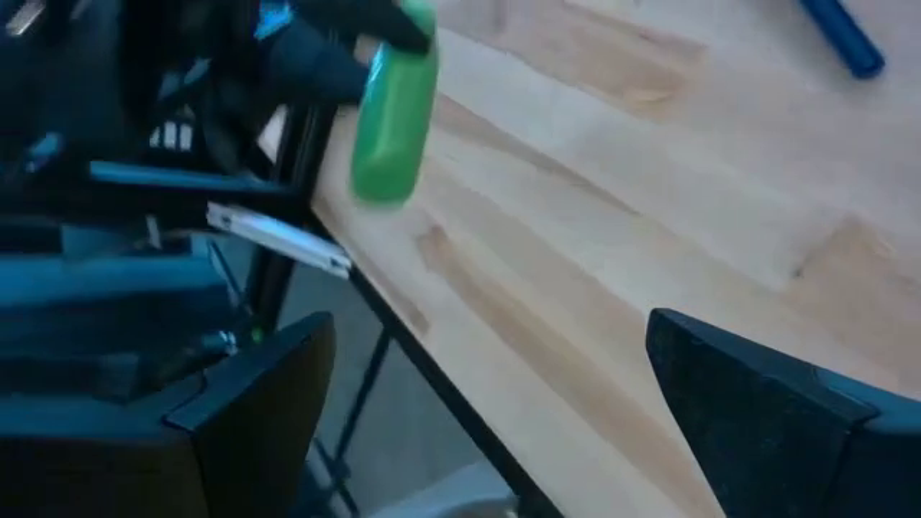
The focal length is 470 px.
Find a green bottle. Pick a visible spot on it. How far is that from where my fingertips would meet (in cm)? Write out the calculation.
Where the fingertips would meet: at (504, 338), depth ≈ 10.9 cm
Green bottle: at (397, 101), depth ≈ 17.9 cm
Forward = object depth - fingertip depth = 17.9 - 10.9 = 7.0 cm
Right of the fingertips ≈ -3.4 cm
Down from the fingertips ≈ -7.8 cm
Total distance = √(forward² + right² + down²) = √(7.0² + (-3.4)² + (-7.8)²) = 11.0 cm
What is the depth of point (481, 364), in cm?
34.7
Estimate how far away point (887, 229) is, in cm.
18.5
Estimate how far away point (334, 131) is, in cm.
49.8
